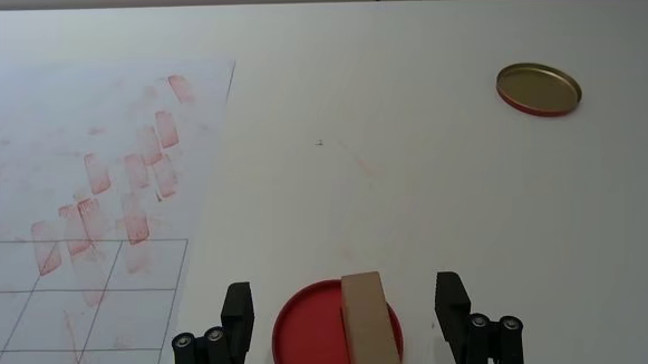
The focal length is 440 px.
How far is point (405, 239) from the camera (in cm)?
26.7
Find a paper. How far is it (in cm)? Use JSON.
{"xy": [78, 212], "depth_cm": 27.8}
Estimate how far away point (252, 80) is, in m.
0.357
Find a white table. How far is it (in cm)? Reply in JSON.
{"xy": [345, 77], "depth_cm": 36.0}
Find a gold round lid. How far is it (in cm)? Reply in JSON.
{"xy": [537, 89], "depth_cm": 34.9}
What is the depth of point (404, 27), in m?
0.405
